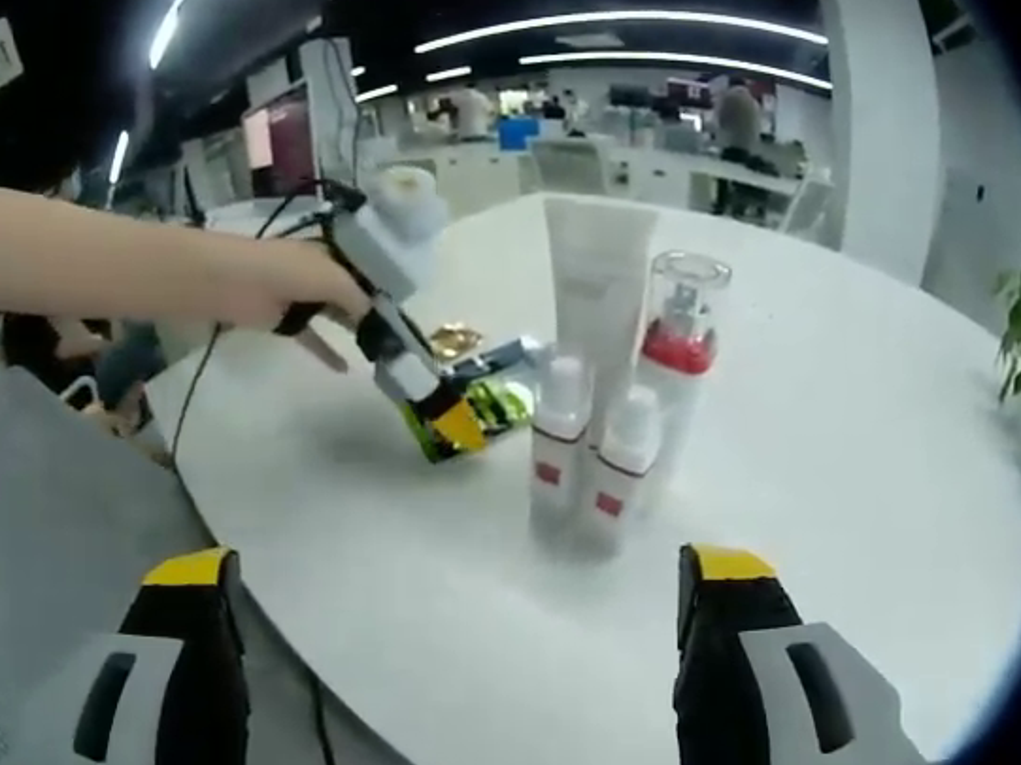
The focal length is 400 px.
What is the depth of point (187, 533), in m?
0.267
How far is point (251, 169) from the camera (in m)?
0.754
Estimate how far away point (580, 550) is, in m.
0.230
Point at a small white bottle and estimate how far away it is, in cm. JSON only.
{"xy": [565, 386], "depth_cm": 19.3}
